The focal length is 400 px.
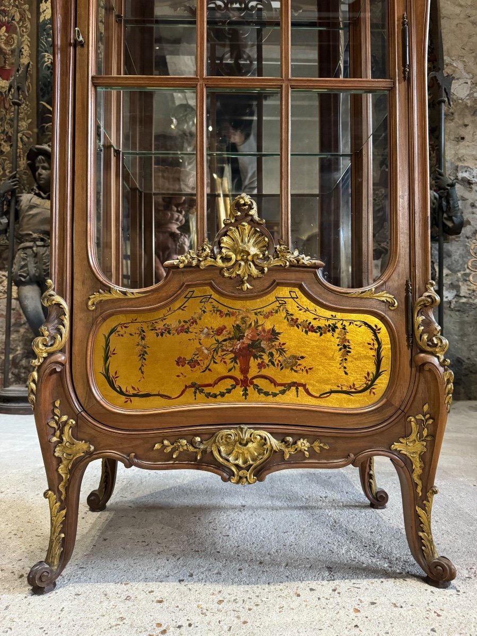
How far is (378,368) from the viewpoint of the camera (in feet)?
3.08

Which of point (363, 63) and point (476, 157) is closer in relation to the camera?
point (363, 63)

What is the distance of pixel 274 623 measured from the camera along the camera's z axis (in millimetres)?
779

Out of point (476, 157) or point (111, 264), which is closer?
point (111, 264)

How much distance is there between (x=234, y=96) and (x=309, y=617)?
1167 mm

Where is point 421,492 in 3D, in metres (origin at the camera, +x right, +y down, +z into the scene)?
(0.42, 0.40, 0.92)

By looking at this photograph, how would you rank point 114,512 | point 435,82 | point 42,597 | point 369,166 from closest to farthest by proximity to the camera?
point 42,597, point 369,166, point 114,512, point 435,82

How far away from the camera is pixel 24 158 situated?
127 inches

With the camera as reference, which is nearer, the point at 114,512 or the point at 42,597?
the point at 42,597

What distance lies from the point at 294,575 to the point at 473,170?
130 inches

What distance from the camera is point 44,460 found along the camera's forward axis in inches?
35.3

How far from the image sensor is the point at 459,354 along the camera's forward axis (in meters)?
3.10

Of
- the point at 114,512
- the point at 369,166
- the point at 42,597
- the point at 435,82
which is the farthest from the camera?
the point at 435,82

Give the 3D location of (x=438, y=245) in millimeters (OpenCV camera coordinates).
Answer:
(1527, -553, 3086)

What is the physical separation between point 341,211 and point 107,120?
0.62 m

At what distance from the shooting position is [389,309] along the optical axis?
3.09ft

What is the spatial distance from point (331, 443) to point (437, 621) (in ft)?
1.24

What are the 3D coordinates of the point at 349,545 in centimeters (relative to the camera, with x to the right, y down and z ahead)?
(29, 60, 106)

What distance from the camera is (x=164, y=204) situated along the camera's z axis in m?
1.04

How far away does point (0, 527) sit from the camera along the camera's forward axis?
1157 millimetres

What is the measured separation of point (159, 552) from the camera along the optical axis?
1036 mm

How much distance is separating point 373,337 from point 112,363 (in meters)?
0.61

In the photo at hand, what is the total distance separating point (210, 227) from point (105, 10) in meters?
0.60
